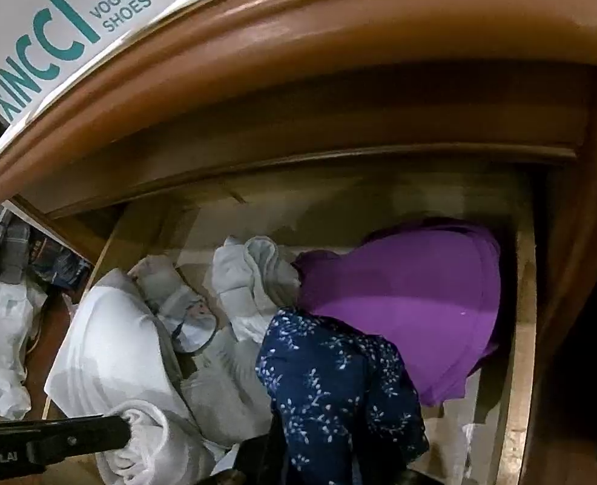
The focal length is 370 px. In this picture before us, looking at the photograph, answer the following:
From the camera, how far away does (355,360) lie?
0.100 meters

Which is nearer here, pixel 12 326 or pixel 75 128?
pixel 75 128

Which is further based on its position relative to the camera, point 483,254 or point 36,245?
point 36,245

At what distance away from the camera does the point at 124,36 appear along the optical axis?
110mm

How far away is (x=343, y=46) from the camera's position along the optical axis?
0.075m

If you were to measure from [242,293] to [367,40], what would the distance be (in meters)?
0.204

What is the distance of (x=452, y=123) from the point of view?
0.119m

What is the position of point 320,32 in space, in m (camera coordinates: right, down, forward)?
(0.004, -0.048, 0.074)

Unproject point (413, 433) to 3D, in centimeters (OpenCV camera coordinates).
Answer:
(3.8, 6.2, 10.7)

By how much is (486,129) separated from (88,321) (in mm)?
306

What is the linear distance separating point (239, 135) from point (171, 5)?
0.069 meters

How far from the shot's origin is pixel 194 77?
0.305 feet

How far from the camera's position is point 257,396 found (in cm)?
22.8

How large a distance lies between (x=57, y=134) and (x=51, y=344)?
40.56 inches

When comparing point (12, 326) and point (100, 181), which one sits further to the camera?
point (12, 326)

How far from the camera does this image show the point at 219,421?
0.720 feet

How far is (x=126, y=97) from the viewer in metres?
0.106

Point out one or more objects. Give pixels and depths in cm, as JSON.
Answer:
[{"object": "navy floral underwear", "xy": [336, 393], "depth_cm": 9.3}]
